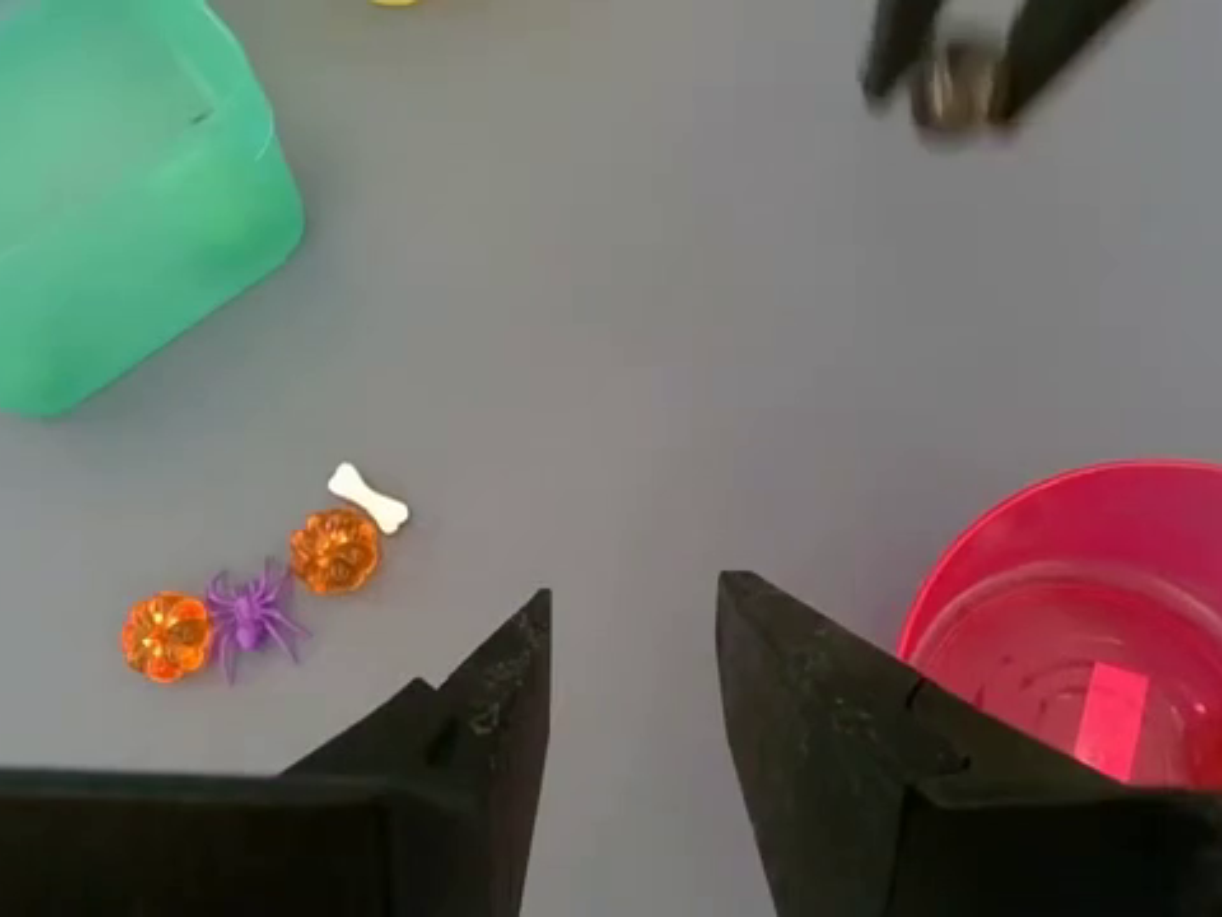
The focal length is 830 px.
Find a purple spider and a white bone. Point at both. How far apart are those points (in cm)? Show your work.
Purple spider: pixel (253, 612), depth ≈ 22.2 cm
White bone: pixel (370, 497), depth ≈ 23.3 cm
Difference across the image ≈ 4.3 cm
Depth difference = 23.3 - 22.2 = 1.1 cm
Straight-line distance = √(difference across the image² + depth difference²) = √(4.3² + 1.1²) = 4.4 cm
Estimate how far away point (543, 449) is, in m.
0.234
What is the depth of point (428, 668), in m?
0.218
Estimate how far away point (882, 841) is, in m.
0.062
